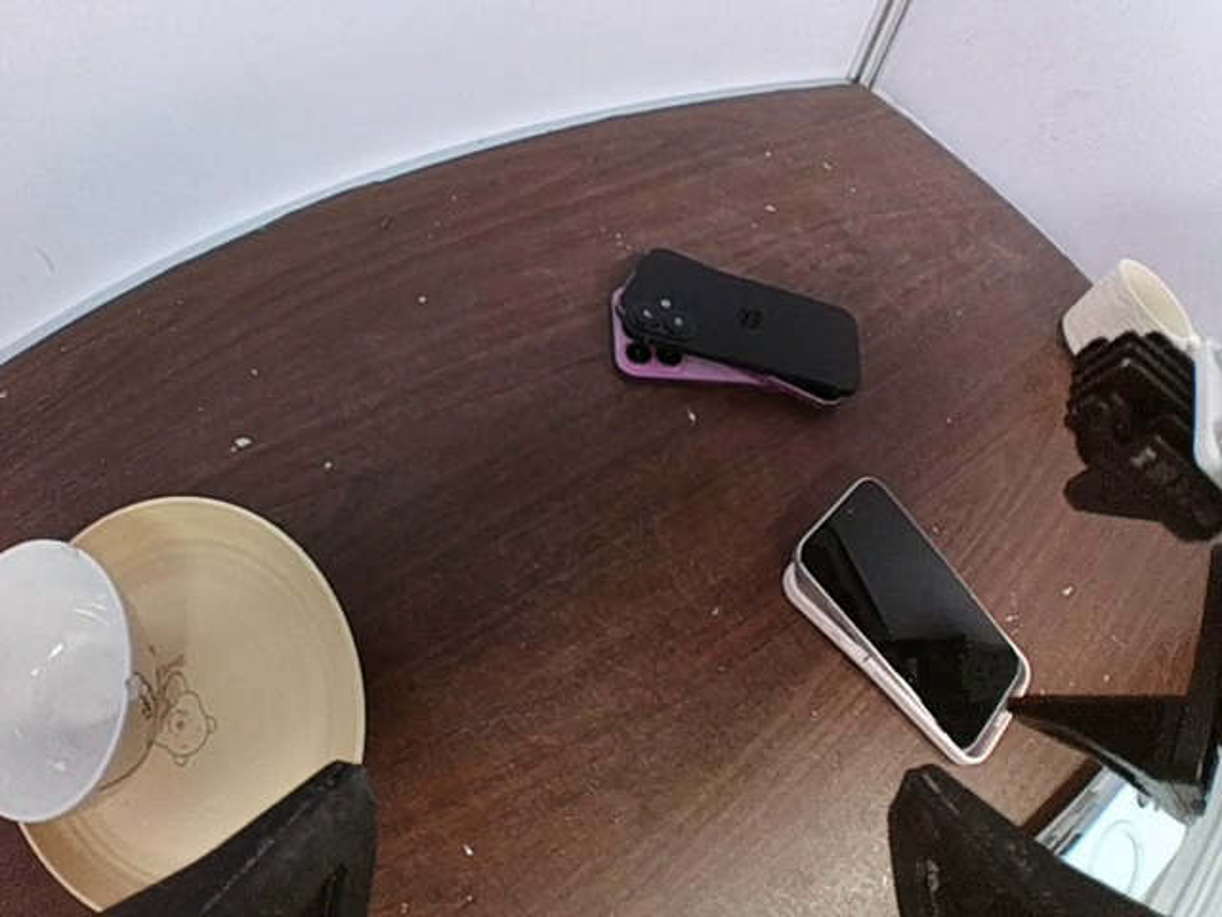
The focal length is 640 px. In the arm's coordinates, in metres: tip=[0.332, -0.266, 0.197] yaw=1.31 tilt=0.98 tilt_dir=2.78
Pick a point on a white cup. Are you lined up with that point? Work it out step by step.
White cup: at (79, 667)
Going straight down, the gripper lands at: (567, 821)
Offset right in the picture ~ -0.237 m
Offset up in the picture ~ 0.031 m
Picture right, in the arm's axes = (cos(yaw), sin(yaw)) = (cos(1.31), sin(1.31)) = (0.258, 0.966)
Picture up, in the arm's axes = (-sin(yaw), cos(yaw)) = (-0.966, 0.258)
Move = offset right * picture right + offset up * picture up = -0.237 * (0.258, 0.966) + 0.031 * (-0.966, 0.258) = (-0.091, -0.221) m
Target = tip + move = (0.332, -0.266) + (-0.091, -0.221) = (0.241, -0.487) m
Distance to move = sqrt((-0.091)**2 + (-0.221)**2) = 0.239 m
Lined up (within 0.02 m)? 0.239 >= 0.02, so no
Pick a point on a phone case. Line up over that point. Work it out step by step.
Phone case: at (684, 306)
Going straight down, the gripper lands at: (567, 821)
Offset right in the picture ~ 0.053 m
Offset up in the picture ~ 0.276 m
Picture right, in the arm's axes = (cos(yaw), sin(yaw)) = (cos(1.31), sin(1.31)) = (0.258, 0.966)
Picture up, in the arm's axes = (-sin(yaw), cos(yaw)) = (-0.966, 0.258)
Move = offset right * picture right + offset up * picture up = 0.053 * (0.258, 0.966) + 0.276 * (-0.966, 0.258) = (-0.253, 0.122) m
Target = tip + move = (0.332, -0.266) + (-0.253, 0.122) = (0.079, -0.144) m
Distance to move = sqrt((-0.253)**2 + 0.122**2) = 0.281 m
Already lined up (within 0.02 m)? 0.281 >= 0.02, so no
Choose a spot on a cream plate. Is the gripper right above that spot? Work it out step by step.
Cream plate: at (239, 612)
Going straight down, the gripper lands at: (567, 821)
Offset right in the picture ~ -0.160 m
Offset up in the picture ~ 0.076 m
Picture right, in the arm's axes = (cos(yaw), sin(yaw)) = (cos(1.31), sin(1.31)) = (0.258, 0.966)
Picture up, in the arm's axes = (-sin(yaw), cos(yaw)) = (-0.966, 0.258)
Move = offset right * picture right + offset up * picture up = -0.160 * (0.258, 0.966) + 0.076 * (-0.966, 0.258) = (-0.115, -0.135) m
Target = tip + move = (0.332, -0.266) + (-0.115, -0.135) = (0.217, -0.401) m
Distance to move = sqrt((-0.115)**2 + (-0.135)**2) = 0.177 m
Lined up (within 0.02 m)? 0.177 >= 0.02, so no
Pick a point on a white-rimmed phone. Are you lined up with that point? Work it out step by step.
White-rimmed phone: at (867, 574)
Going straight down, the gripper lands at: (567, 821)
Offset right in the picture ~ 0.141 m
Offset up in the picture ~ 0.114 m
Picture right, in the arm's axes = (cos(yaw), sin(yaw)) = (cos(1.31), sin(1.31)) = (0.258, 0.966)
Picture up, in the arm's axes = (-sin(yaw), cos(yaw)) = (-0.966, 0.258)
Move = offset right * picture right + offset up * picture up = 0.141 * (0.258, 0.966) + 0.114 * (-0.966, 0.258) = (-0.074, 0.166) m
Target = tip + move = (0.332, -0.266) + (-0.074, 0.166) = (0.258, -0.100) m
Distance to move = sqrt((-0.074)**2 + 0.166**2) = 0.182 m
Lined up (within 0.02 m)? 0.182 >= 0.02, so no
